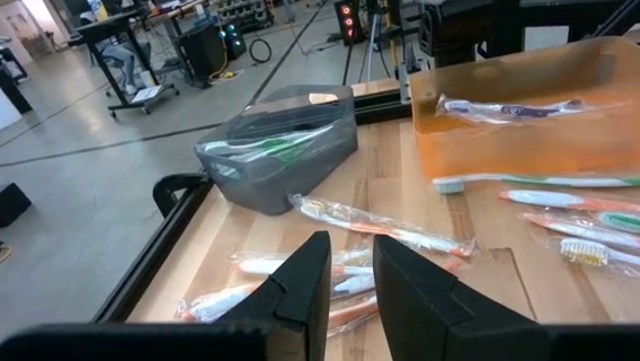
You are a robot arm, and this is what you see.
Question: What distance separates point (171, 91) from the camera?
Answer: ~451.9 cm

Question: How far does point (186, 320) lie from the point of view of this shot?
Answer: ~33.1 cm

Question: Now find how far point (506, 193) is from point (515, 140).
Answer: ~5.3 cm

Question: Which of the two, point (515, 140) or point (206, 102), is further from the camera?
Answer: point (206, 102)

Question: Camera-to-point (577, 165) range?
Answer: ~36.2 cm

Question: Compute the depth of point (506, 193) in camera coordinates.
Answer: ~35.6 cm

